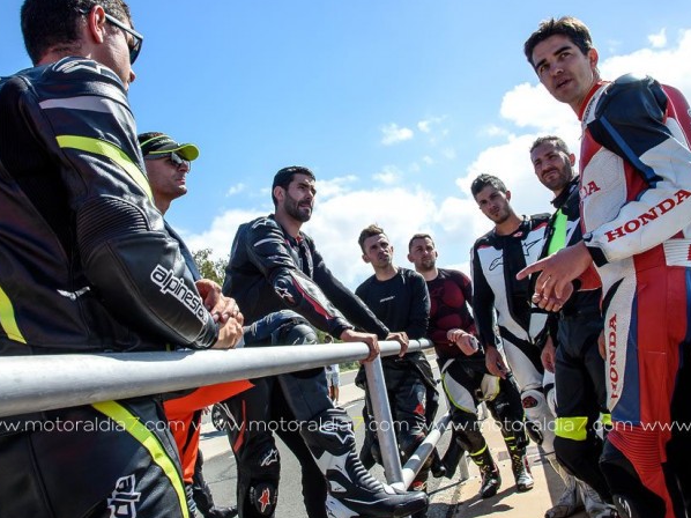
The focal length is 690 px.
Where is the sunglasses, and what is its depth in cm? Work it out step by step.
Pixel: (127, 29)
Edge pixels: (79, 9), (140, 49)
Size in the image = sqrt((140 - 79)**2 + (49 - 9)**2) = 73 px
Actual size ~ 14.0 cm
Depth = focal length * actual size / size in the image = 690 * 14.0 / 73 = 132.3 cm
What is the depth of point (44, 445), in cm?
86.7
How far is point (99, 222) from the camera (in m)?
0.929
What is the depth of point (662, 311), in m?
1.314
